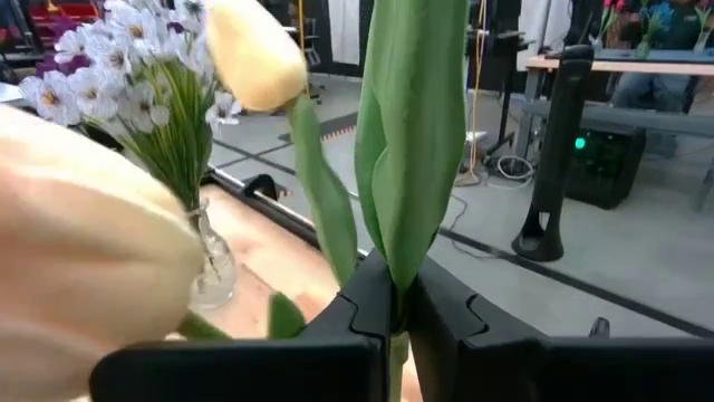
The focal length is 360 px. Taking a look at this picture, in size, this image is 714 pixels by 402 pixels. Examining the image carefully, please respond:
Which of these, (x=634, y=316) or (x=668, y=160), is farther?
(x=668, y=160)

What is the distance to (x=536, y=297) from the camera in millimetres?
1709

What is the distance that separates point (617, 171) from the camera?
230.3 centimetres

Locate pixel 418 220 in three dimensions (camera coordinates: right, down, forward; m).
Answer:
(0.013, 0.004, 0.088)

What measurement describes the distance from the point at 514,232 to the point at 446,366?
233.8 centimetres

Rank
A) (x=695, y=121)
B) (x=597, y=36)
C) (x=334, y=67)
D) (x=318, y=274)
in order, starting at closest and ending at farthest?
(x=318, y=274), (x=695, y=121), (x=597, y=36), (x=334, y=67)

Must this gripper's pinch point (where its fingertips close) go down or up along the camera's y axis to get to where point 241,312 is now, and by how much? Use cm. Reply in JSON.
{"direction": "down", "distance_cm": 11.5}

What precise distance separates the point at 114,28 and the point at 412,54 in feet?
0.911

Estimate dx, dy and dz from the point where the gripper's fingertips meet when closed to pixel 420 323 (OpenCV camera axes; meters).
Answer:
(0.002, 0.008, -0.029)

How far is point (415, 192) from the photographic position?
86mm

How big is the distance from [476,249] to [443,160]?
6.900 feet

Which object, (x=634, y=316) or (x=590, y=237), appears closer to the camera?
(x=634, y=316)

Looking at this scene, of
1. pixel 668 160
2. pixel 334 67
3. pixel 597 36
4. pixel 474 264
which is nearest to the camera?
pixel 474 264

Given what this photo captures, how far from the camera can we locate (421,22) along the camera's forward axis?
7.5cm

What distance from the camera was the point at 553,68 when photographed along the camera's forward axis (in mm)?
2579

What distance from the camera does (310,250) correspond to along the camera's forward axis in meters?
0.557

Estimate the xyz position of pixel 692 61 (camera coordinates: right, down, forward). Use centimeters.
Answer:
(183.2, -79.0, 201.2)

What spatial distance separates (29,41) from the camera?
3.200 metres

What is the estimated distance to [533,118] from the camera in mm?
2859

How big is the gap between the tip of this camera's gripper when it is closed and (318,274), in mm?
411

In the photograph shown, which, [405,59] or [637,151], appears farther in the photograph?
[637,151]

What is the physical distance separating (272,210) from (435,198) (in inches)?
23.41

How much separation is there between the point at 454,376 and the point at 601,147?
108.56 inches

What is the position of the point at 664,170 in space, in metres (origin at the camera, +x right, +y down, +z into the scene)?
(2.429, -0.268, 2.908)

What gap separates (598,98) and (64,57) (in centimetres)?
304.8

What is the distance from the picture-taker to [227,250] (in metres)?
0.447

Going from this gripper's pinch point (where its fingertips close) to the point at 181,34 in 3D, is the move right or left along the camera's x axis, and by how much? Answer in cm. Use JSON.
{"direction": "left", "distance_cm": 15.5}
